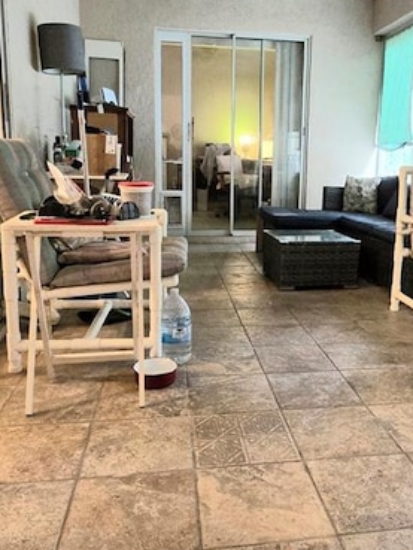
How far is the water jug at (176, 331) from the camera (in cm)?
247.5
